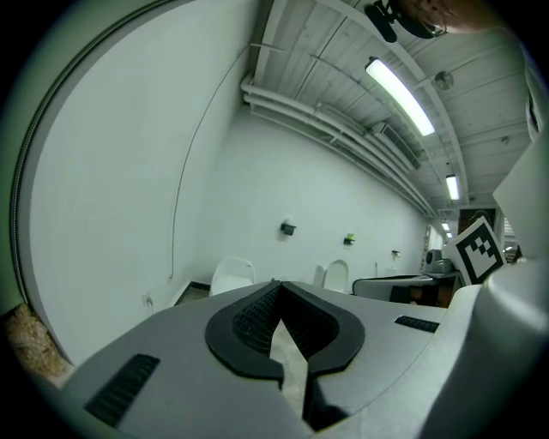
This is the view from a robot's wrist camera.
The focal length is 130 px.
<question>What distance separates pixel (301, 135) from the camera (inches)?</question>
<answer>approximately 70.6 inches</answer>
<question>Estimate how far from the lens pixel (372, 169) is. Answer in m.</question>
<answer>approximately 2.119 metres</answer>
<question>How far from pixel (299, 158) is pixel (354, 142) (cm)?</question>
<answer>approximately 88.6 centimetres</answer>
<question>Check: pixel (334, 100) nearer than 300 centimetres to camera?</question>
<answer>yes</answer>
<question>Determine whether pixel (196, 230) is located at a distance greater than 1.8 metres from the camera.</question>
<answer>no</answer>
